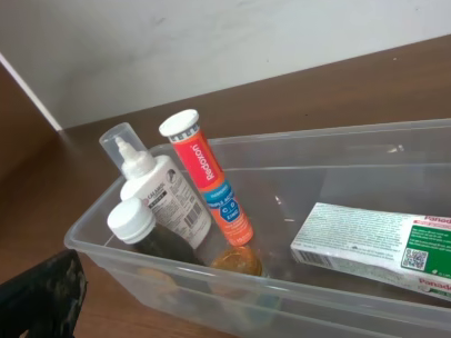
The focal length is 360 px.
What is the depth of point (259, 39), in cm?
66.0
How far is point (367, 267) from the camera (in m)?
0.246
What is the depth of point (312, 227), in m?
0.292
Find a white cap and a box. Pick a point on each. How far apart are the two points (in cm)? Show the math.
White cap: pixel (130, 219), depth ≈ 25.7 cm
Box: pixel (394, 248), depth ≈ 24.1 cm
Offset in the image plane ≈ 18.4 cm
Depth offset = 25.7 - 24.1 = 1.6 cm
Distance = √(offset in the image plane² + depth offset²) = √(18.4² + 1.6²) = 18.5 cm
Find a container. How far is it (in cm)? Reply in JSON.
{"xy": [433, 167], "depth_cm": 25.1}
